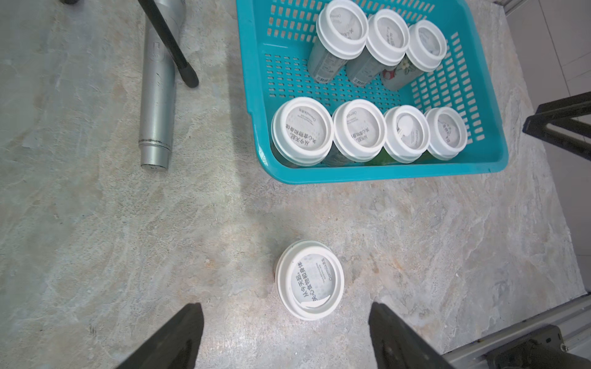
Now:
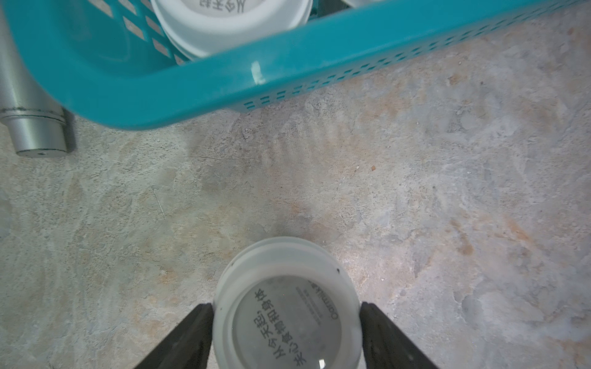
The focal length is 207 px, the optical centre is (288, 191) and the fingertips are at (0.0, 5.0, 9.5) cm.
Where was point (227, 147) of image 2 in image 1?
[264, 191]
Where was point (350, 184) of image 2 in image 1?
[325, 225]
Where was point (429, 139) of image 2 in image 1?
[361, 210]
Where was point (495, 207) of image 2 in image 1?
[388, 250]
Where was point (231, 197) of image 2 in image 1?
[261, 220]
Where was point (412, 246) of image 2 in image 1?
[352, 264]
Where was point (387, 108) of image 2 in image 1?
[345, 191]
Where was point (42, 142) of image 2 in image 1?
[159, 161]
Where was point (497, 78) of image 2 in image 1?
[389, 190]
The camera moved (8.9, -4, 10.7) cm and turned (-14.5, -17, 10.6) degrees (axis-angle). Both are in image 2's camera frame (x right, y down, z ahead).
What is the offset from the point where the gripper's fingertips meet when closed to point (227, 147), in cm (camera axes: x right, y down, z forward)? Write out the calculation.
Match in image 1: (264, 191)
Lens distortion: small
With the camera's turn undone = (264, 191) rotated by (14.5, 17, -10.6) degrees = (322, 136)
Parallax in x = 322 - 227 = 95 px
Pixels from centre = 322 - 288 = 34 px
Depth = (focal length × move right - pixels from centre × move ahead) / parallax = (207 × 8.9 - 34 × 10.7) / 95 = (1842.3 - 363.8) / 95 = 1478.5 / 95 = 15.6 cm
Right of the camera ≈ -4.6 cm
Down from the camera ≈ -3.1 cm
From the fingertips = (right, down, depth) - fingertips = (-4.6, -3.1, 15.6) - (0.0, 5.0, 9.5) = (-4.6, -8.1, 6.1) cm
Between the fingers? no
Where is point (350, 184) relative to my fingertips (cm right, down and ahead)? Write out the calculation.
Match in image 1: (325, 225)
Lens distortion: small
With the camera's turn undone = (325, 225) rotated by (14.5, 17, -10.6) degrees = (395, 159)
Parallax in x = 395 - 350 = 45 px
Pixels from centre = 395 - 288 = 107 px
Depth = (focal length × move right - pixels from centre × move ahead) / parallax = (207 × 8.9 - 107 × 10.7) / 45 = (1842.3 - 1144.9) / 45 = 697.4 / 45 = 15.5 cm
Right of the camera = (x - centre x) × depth / focal length = (350 - 288) × 15.5 / 207 = 4.6 cm
Down from the camera = (y - centre y) × depth / focal length = (184 - 191) × 15.5 / 207 = -0.5 cm
From the fingertips = (right, down, depth) - fingertips = (4.6, -0.5, 15.5) - (0.0, 5.0, 9.5) = (4.6, -5.5, 6.0) cm
Between the fingers? no
